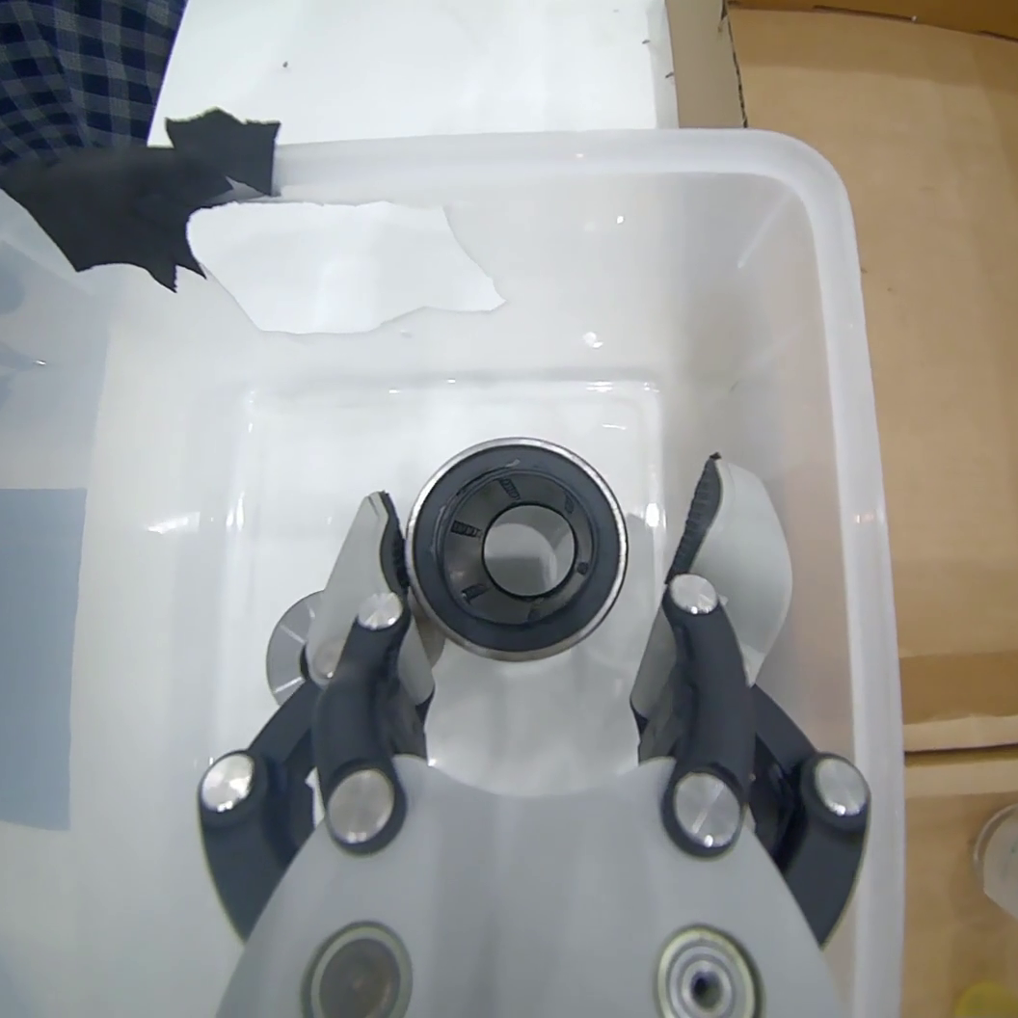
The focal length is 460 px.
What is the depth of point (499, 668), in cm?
17.3
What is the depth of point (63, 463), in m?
0.182
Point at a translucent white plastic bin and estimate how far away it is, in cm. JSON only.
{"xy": [850, 407], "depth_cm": 8.3}
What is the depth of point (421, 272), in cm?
12.2
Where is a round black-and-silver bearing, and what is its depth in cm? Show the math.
Location: (465, 579)
Endpoints: (516, 438), (516, 661)
Size in the image = 661 - 438 = 223 px
True size ≈ 5.1 cm
Depth = focal length * true size / size in the image = 460 * 5.1 / 223 = 10.5 cm
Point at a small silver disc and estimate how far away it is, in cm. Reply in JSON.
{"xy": [286, 656], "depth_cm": 12.4}
